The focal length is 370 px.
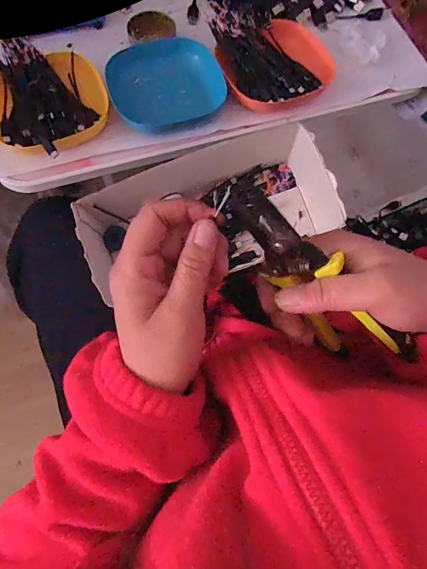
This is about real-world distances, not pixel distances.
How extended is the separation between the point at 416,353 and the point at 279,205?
268 millimetres

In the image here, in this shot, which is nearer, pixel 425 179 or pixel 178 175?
pixel 178 175

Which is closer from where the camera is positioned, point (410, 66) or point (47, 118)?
point (47, 118)

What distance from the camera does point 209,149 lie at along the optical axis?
0.458 metres

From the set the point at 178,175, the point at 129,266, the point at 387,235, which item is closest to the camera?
the point at 129,266

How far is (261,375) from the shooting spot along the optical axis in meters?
0.234

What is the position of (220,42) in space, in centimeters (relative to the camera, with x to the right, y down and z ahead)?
(0.9, -30.5, 46.6)

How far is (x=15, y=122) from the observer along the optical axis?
1.385ft

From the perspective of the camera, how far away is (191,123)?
460mm

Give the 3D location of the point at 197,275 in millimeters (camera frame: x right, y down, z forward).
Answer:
(-9, -5, 215)

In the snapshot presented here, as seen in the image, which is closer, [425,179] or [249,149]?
[249,149]

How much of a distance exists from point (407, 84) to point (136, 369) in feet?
1.748

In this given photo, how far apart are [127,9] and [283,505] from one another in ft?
2.119

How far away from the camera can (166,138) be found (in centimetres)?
46.3

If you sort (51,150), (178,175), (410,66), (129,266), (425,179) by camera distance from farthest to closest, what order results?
(425,179)
(410,66)
(178,175)
(51,150)
(129,266)

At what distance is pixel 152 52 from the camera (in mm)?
463

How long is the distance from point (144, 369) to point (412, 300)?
161 mm

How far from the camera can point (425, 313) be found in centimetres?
21.5

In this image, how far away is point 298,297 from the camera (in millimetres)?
230

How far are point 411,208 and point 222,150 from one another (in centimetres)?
44.7

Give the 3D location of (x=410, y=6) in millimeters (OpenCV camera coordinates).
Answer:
(496, -702, 931)

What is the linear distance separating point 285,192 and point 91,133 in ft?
0.813

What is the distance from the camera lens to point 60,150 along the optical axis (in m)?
0.424
